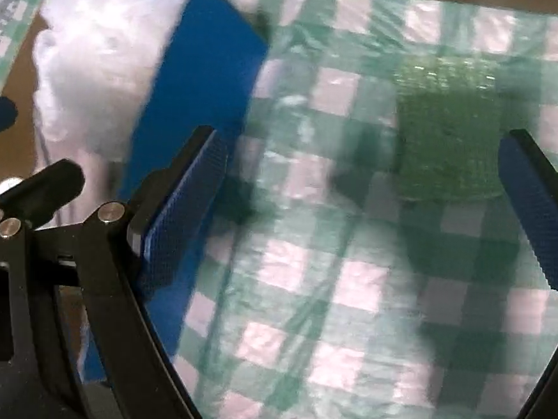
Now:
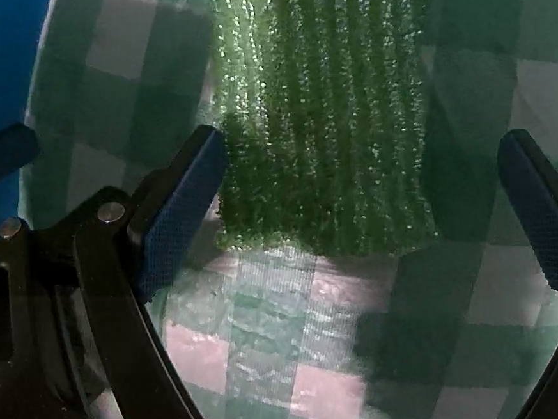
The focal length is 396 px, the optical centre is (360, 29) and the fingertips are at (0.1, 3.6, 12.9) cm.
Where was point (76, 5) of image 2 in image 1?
[298, 74]
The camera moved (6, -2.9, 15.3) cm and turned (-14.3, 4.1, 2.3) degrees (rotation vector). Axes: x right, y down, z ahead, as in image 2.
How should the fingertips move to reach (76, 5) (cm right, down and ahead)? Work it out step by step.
Match in image 1: (298, 74)
Lens distortion: too large to triangulate
Depth by eye ≈ 14.8 cm
Right of the camera ≈ -13.1 cm
Down from the camera ≈ -1.1 cm
Offset = (right, down, depth) - fingertips = (-13.1, -1.1, 14.8) - (0.1, 3.6, 12.9) = (-13.2, -4.7, 1.9) cm
Would closing now pinch that exact spot? no
